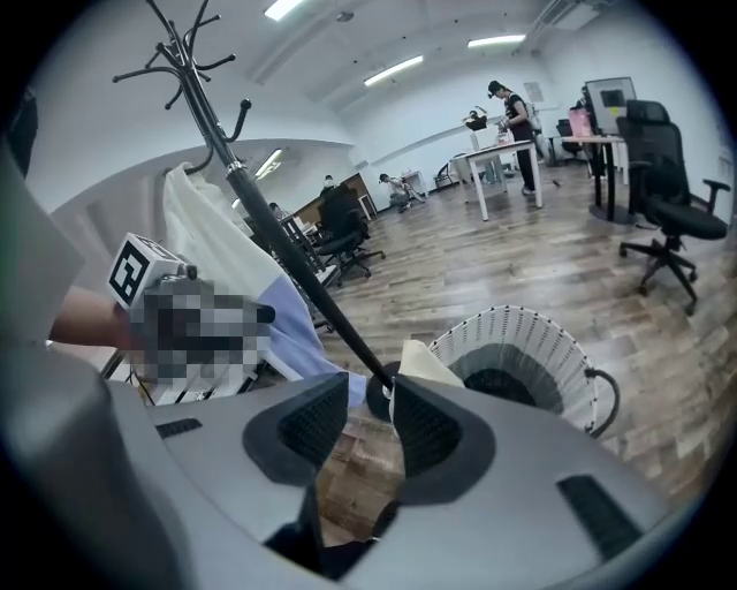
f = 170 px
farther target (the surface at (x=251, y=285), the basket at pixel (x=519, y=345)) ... The basket at pixel (x=519, y=345)
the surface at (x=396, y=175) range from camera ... 434 cm
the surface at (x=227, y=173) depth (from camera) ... 27 cm
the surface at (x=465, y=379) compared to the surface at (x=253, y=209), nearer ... The surface at (x=253, y=209)
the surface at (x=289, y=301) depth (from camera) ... 37 cm
